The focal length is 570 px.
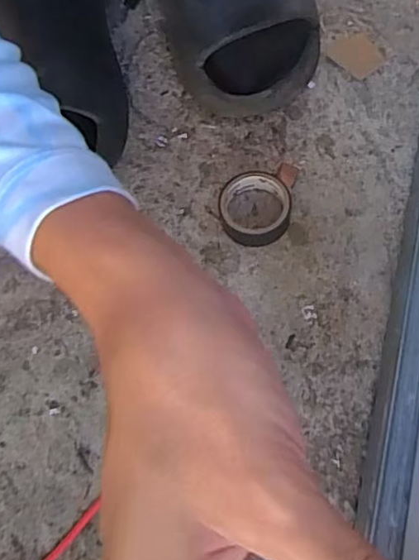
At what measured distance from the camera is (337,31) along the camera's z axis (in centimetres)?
46.4

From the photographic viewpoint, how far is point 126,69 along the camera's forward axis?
466 mm

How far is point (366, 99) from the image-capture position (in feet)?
1.43

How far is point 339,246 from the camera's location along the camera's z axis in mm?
392

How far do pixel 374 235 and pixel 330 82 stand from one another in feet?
0.46

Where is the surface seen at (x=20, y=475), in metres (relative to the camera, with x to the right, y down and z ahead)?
(-0.110, 0.112, 0.358)

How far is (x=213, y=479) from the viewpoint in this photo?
140 mm

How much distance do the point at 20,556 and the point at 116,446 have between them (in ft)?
0.78

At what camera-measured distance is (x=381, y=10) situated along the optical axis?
0.47m

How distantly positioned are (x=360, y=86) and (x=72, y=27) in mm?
232

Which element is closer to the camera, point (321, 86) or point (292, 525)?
point (292, 525)

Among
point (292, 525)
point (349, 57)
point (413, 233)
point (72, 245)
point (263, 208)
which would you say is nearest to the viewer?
point (292, 525)

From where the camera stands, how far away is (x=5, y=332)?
390mm

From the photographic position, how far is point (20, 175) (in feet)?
0.61

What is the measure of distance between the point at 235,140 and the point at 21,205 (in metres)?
0.28

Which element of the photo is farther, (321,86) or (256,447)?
(321,86)

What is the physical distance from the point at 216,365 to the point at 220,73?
32.3 cm

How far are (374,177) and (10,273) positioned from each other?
0.27 m

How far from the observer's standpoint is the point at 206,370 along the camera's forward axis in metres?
0.15

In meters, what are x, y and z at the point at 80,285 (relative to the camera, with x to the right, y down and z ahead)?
(-0.037, 0.001, 0.169)

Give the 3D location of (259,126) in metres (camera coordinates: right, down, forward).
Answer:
(0.039, -0.122, 0.437)

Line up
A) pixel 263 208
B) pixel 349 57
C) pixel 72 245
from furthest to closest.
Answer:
pixel 349 57
pixel 263 208
pixel 72 245

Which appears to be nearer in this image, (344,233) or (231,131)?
(344,233)
